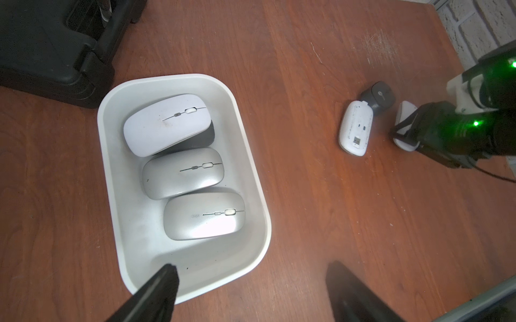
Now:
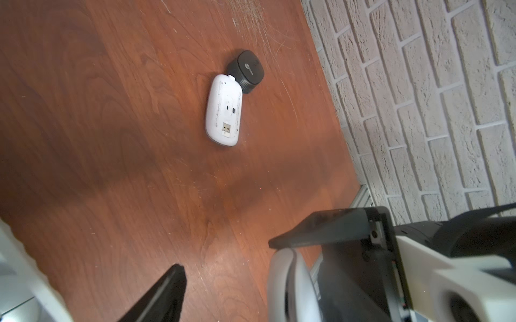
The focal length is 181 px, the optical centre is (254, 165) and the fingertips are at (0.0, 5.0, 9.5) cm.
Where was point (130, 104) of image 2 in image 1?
[293, 120]
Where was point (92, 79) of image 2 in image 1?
[277, 105]
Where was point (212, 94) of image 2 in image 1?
[346, 114]
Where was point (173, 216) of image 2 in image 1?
[308, 197]
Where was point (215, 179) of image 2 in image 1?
[341, 180]
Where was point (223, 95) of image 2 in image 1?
[356, 115]
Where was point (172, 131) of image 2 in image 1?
[314, 139]
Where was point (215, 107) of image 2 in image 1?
[348, 124]
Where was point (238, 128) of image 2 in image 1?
[367, 142]
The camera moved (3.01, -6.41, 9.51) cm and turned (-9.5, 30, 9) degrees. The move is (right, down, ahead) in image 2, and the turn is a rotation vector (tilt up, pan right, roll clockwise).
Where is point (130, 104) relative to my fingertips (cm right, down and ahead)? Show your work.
In image 1: (293, 120)
Lens distortion: small
Corrected for the turn = (293, 120) rotated by (9.5, -30, -9) degrees = (184, 85)
Disparity in x = 184 - 130 = 54 px
Pixels from centre = 184 - 254 = -70 px
Depth = (focal length * move right - pixels from centre * move ahead) / disparity = (181 * 3.01 - (-70) * 9.51) / 54 = (544.81 - (-665.7)) / 54 = 1210.51 / 54 = 22.4 cm
Right of the camera ~ -15.4 cm
Down from the camera ~ -7.2 cm
From the fingertips = (right, down, depth) - fingertips = (-15.4, -7.2, 22.4) - (0.0, 5.0, 9.5) = (-15.4, -12.2, 12.9) cm
Would the fingertips close on that exact spot? no
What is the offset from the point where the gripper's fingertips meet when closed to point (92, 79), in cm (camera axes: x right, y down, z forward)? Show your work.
In image 1: (277, 105)
Lens distortion: small
Corrected for the turn = (277, 105) rotated by (9.5, -30, -9) degrees = (161, 66)
Disparity in x = 161 - 92 = 69 px
Pixels from centre = 161 - 254 = -93 px
Depth = (focal length * move right - pixels from centre * move ahead) / disparity = (181 * 3.01 - (-93) * 9.51) / 69 = (544.81 - (-884.43)) / 69 = 1429.24 / 69 = 20.7 cm
Right of the camera ~ -18.6 cm
Down from the camera ~ -9.3 cm
From the fingertips = (right, down, depth) - fingertips = (-18.6, -9.3, 20.7) - (0.0, 5.0, 9.5) = (-18.6, -14.3, 11.2) cm
Would the fingertips close on that exact spot? no
